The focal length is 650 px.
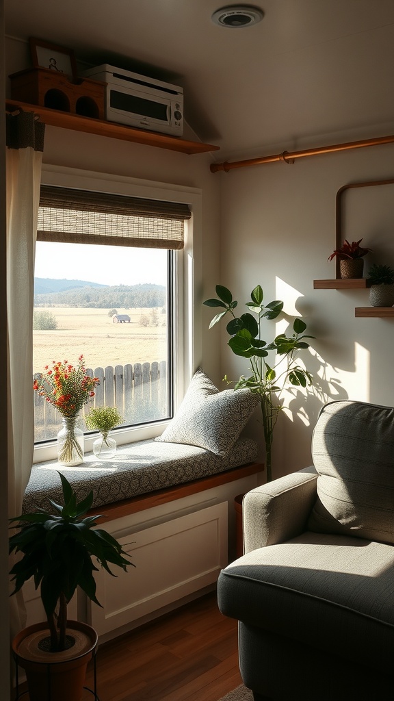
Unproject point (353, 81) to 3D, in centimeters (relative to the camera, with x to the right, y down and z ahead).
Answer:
(71, -122, 293)

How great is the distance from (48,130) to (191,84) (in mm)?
869

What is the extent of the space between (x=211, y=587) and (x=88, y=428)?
1.03 m

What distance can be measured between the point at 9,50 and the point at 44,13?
0.75ft

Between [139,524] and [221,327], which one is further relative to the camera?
[221,327]

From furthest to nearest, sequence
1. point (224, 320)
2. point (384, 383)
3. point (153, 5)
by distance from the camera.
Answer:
point (224, 320)
point (384, 383)
point (153, 5)

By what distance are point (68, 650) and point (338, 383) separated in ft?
6.00

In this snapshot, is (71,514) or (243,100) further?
(243,100)

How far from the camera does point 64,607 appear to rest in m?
2.12

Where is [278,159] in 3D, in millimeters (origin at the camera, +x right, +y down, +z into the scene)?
(424, -1000, 3375)

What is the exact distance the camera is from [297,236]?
134 inches

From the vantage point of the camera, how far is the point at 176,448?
327cm

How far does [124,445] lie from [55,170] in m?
1.41

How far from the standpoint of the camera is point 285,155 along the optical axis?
10.9 feet

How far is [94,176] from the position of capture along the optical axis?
3.04m

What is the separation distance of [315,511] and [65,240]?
165 cm

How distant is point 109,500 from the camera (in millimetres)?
2740

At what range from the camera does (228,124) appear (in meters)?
3.48

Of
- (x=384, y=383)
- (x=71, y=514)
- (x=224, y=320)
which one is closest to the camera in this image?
(x=71, y=514)

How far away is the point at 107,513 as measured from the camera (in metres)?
2.69

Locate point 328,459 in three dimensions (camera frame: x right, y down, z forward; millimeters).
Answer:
(555, 457, 2721)

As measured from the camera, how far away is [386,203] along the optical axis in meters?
3.05

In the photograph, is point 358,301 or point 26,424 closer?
point 26,424
